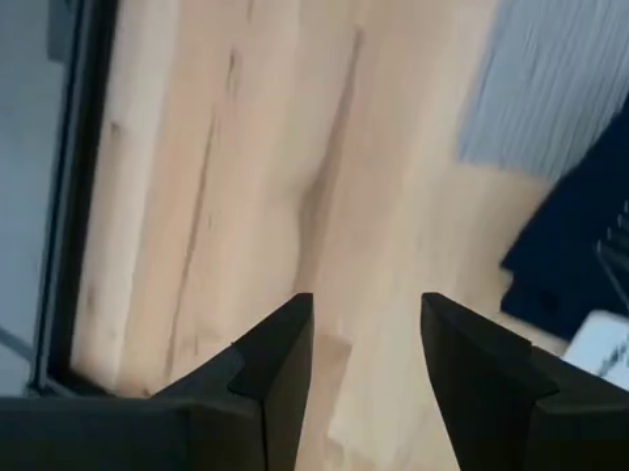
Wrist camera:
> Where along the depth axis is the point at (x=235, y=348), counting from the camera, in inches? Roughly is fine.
3 inches, roughly.
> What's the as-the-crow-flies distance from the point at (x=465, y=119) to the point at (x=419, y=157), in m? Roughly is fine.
Estimated: 0.03 meters.
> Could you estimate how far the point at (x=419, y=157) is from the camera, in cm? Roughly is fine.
Close to 23 centimeters.
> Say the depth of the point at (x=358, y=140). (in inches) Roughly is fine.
Somewhere near 10 inches.
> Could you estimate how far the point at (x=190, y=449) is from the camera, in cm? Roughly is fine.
Approximately 4 centimeters.
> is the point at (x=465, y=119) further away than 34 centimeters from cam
No
